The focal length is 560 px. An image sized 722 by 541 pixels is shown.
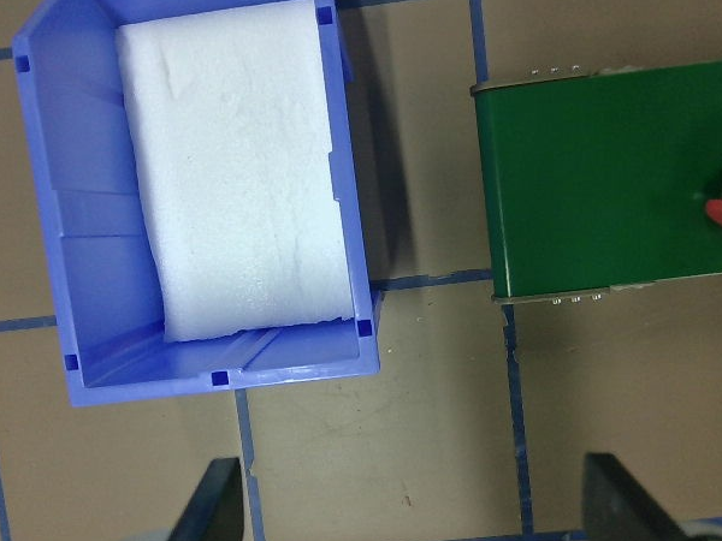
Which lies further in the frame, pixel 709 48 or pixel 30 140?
pixel 709 48

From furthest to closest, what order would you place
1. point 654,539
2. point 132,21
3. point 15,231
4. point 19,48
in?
point 15,231, point 132,21, point 19,48, point 654,539

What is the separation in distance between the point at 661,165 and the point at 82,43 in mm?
428

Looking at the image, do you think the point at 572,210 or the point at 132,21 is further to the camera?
the point at 132,21

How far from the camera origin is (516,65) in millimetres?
455

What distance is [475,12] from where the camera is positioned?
0.453m

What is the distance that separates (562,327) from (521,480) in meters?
0.139

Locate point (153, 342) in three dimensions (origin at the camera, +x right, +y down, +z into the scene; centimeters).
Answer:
(-16.6, 5.7, 44.9)

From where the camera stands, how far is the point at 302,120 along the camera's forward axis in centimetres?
43.9

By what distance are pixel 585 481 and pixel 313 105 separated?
1.182 feet

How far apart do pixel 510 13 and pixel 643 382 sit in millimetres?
329

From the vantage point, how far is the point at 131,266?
435 mm

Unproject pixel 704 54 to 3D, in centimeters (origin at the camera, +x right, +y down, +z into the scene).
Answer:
(28.0, -17.6, 44.7)

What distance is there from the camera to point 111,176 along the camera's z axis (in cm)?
42.2

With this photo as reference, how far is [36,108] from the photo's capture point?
0.353m

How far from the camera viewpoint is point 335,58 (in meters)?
0.337

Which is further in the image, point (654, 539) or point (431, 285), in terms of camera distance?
point (431, 285)

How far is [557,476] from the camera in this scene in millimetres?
485

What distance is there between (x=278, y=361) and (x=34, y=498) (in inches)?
12.83

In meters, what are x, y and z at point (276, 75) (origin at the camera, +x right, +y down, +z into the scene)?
(-0.067, -0.154, 0.438)

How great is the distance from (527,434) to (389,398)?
124 mm

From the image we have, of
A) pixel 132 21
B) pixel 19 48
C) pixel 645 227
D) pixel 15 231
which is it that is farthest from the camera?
pixel 15 231

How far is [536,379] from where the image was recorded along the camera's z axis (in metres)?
0.478
